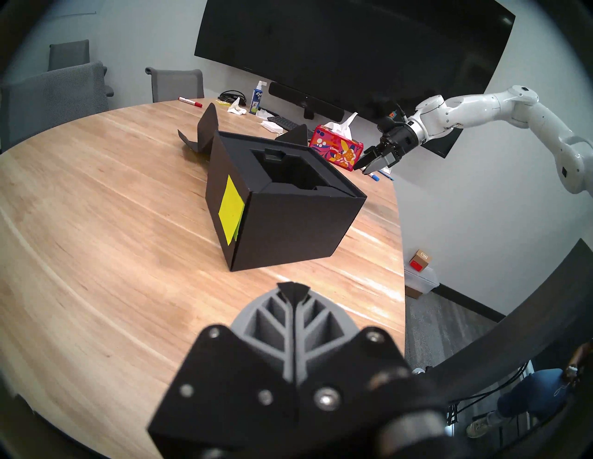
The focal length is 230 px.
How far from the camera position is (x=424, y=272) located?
5.144ft

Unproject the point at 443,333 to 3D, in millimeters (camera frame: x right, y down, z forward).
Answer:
(1061, 753, 1455)

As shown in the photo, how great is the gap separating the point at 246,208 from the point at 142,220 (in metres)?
0.23

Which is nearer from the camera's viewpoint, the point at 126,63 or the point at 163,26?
the point at 163,26

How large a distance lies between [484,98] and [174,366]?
2.773ft

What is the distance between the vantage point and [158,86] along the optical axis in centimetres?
94.1

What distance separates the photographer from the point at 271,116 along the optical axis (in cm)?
133.2

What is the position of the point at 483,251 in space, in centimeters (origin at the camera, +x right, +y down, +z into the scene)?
(136.9, 16.7, 146.5)

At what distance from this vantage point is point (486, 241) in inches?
56.11

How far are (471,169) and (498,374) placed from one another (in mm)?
1260

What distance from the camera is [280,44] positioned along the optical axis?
1117 millimetres

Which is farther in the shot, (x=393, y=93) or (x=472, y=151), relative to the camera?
(x=472, y=151)

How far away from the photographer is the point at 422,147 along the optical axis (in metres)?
1.28

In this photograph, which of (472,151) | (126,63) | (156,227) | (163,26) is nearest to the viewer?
(156,227)

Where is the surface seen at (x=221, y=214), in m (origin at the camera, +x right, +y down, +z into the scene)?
(-0.119, -0.023, 0.362)

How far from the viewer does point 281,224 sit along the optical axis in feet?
1.11

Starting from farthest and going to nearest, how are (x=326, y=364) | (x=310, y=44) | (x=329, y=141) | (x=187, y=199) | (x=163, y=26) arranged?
(x=163, y=26) → (x=310, y=44) → (x=329, y=141) → (x=187, y=199) → (x=326, y=364)

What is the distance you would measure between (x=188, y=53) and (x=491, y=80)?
6.237ft

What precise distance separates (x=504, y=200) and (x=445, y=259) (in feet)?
1.90

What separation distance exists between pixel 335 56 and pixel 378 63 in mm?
223

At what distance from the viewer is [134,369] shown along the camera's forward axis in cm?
20.9

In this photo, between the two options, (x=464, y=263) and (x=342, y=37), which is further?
(x=464, y=263)

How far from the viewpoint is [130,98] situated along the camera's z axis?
5.417ft
